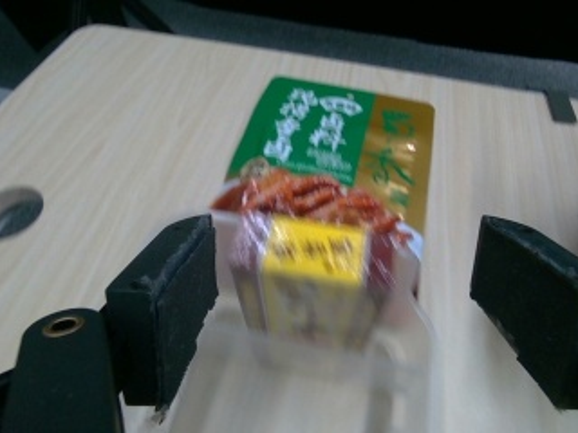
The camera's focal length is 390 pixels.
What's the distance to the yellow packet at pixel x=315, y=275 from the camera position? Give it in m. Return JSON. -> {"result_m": 0.137}
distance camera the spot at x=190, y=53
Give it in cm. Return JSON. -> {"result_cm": 41.7}
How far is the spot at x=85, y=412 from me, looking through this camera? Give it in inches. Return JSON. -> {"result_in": 1.9}
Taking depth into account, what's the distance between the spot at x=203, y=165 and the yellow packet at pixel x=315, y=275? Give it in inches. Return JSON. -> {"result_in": 8.5}
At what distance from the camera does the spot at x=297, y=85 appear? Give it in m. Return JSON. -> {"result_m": 0.382}
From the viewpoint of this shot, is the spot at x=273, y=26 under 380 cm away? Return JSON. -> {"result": true}
